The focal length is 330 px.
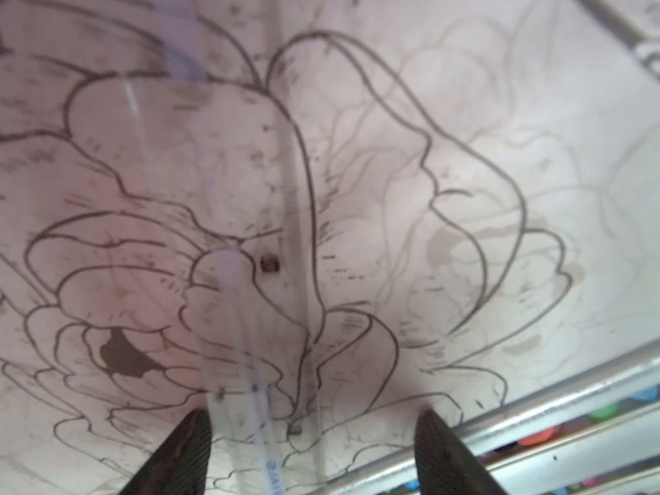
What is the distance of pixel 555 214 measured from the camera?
6.7cm

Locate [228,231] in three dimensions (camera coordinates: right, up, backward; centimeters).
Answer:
(-2.1, 0.3, -6.8)

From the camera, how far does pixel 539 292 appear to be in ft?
0.250

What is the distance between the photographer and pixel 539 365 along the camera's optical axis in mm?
87

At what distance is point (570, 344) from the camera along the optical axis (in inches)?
3.29

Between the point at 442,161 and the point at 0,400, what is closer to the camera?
the point at 442,161

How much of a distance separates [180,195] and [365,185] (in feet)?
0.120

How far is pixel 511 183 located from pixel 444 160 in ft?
0.046

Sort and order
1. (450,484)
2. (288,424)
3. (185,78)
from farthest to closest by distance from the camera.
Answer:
1. (288,424)
2. (450,484)
3. (185,78)

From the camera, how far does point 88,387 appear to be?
0.292ft

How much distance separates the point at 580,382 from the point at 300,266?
79 millimetres

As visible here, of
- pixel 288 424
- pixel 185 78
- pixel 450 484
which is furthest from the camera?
pixel 288 424

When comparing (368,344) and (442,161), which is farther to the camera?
(368,344)

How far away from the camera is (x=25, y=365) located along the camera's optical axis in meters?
0.085

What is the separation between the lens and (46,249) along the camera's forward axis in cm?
6.9

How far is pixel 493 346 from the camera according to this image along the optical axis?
0.084 metres

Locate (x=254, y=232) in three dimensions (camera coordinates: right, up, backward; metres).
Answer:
(-0.016, 0.003, -0.068)

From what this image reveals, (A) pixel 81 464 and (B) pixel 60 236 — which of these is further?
(A) pixel 81 464

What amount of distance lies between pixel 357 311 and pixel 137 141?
0.056 metres

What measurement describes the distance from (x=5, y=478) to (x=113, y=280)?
9.9cm

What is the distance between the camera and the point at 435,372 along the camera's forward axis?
0.088 m

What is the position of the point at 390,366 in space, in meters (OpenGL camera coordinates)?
(0.015, -0.029, -0.086)
